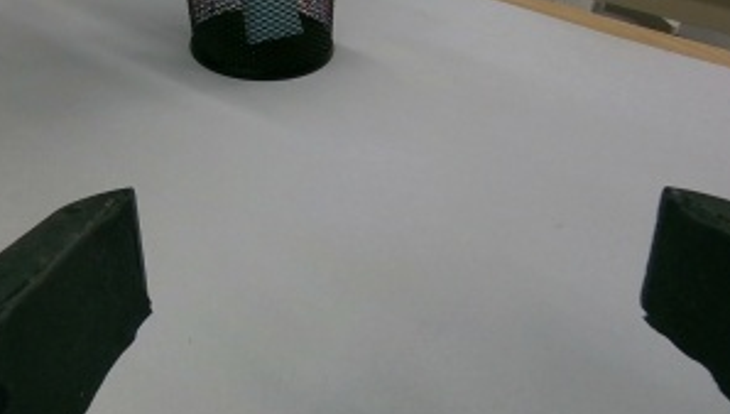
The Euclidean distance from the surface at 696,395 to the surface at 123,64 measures 29.0 cm.
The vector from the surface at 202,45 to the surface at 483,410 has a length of 22.7 cm.
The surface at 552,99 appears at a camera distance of 29.8 cm.
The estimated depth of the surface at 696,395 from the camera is 16.8 cm.
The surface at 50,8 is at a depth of 32.1 cm.
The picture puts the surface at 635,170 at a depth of 25.5 cm.
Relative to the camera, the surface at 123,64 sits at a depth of 27.9 cm.
